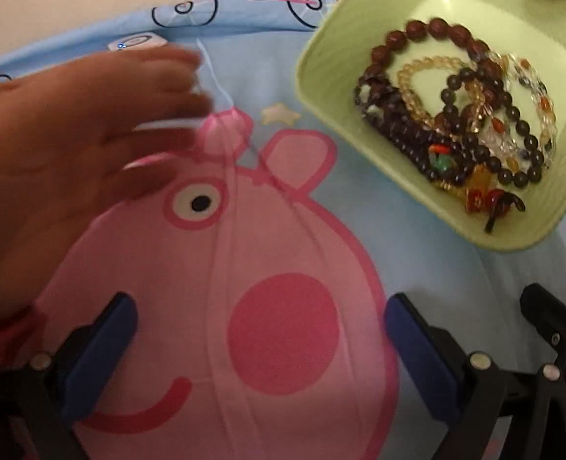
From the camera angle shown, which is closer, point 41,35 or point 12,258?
point 12,258

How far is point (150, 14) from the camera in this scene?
0.868 ft

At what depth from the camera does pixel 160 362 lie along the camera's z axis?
0.10m

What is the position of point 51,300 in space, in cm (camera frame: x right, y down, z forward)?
(-10.5, 3.4, 10.5)

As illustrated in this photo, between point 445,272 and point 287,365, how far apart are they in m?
0.09

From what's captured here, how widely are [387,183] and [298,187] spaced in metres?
0.05

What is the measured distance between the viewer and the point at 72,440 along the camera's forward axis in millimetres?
39

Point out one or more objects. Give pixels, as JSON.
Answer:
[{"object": "light green square bowl", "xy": [556, 70]}]

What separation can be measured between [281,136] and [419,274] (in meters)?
0.11

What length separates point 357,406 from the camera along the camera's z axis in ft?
0.31

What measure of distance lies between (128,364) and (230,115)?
0.16 m

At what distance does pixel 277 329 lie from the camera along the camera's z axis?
0.363 ft

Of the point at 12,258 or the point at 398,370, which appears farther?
the point at 398,370

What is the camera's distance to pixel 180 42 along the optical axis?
0.28 m

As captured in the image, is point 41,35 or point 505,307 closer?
point 505,307

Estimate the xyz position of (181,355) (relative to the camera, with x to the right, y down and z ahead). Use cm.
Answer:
(-3.7, 4.8, 10.1)

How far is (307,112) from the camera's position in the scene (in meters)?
0.20

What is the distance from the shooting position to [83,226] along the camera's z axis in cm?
10.3
